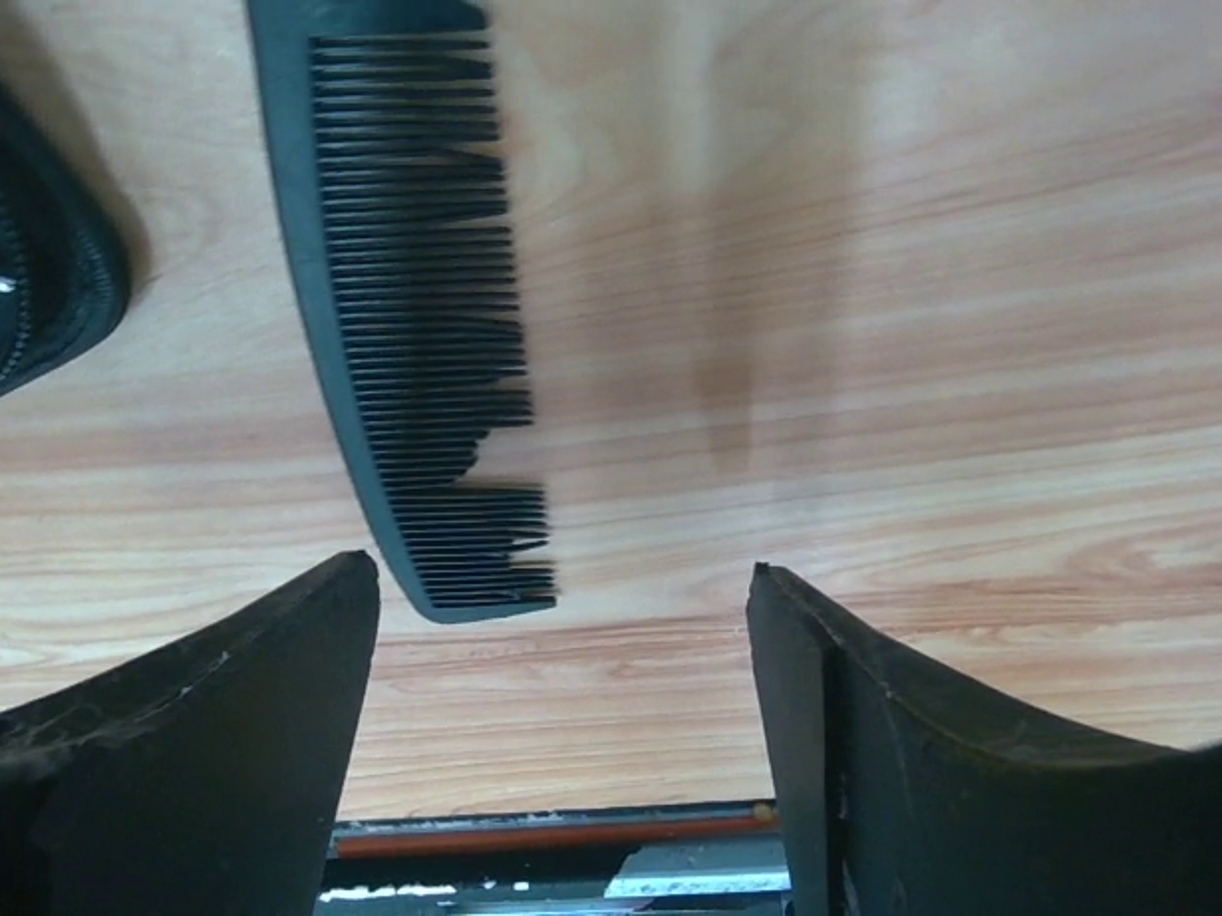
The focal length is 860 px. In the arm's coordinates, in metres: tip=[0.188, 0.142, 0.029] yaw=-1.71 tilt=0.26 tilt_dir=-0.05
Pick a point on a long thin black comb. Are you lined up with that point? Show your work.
Long thin black comb: pixel (370, 64)
Spot straight below the gripper: (565, 509)
Offset right in the image ≈ -0.025 m
Offset up in the image ≈ 0.079 m
Image right, in the arm's axes = (cos(yaw), sin(yaw)) = (cos(-1.71), sin(-1.71)) = (-0.139, -0.990)
Image up, in the arm's axes = (-sin(yaw), cos(yaw)) = (0.990, -0.139)
Move = offset right * image right + offset up * image up = -0.025 * (-0.139, -0.990) + 0.079 * (0.990, -0.139) = (0.082, 0.014) m
Goal = tip + move = (0.188, 0.142) + (0.082, 0.014) = (0.270, 0.156) m
Distance to move = sqrt(0.082^2 + 0.014^2) = 0.083 m
Lined up (within 0.02 m)? 0.083 >= 0.02, so no
